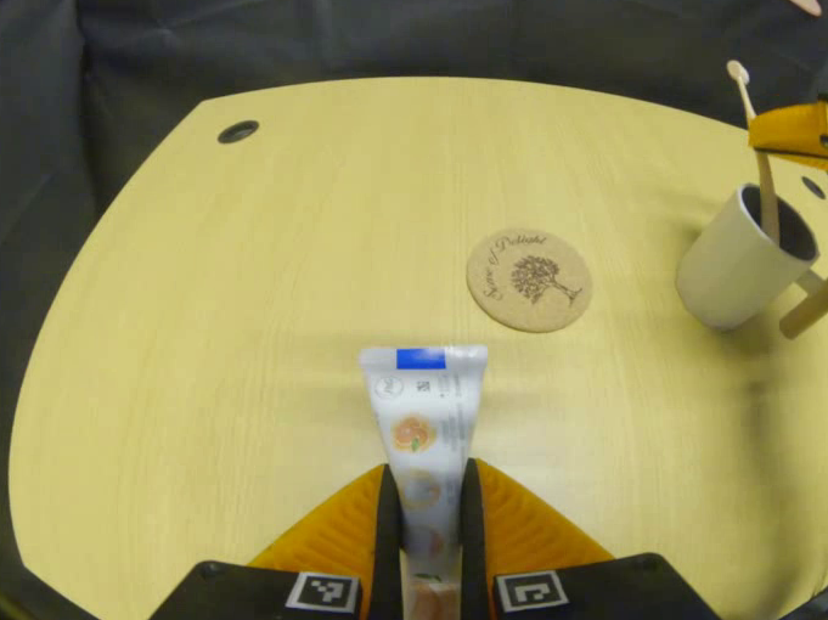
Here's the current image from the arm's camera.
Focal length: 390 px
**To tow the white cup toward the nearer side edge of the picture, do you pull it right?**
Yes

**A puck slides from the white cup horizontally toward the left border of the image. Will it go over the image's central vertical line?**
Yes

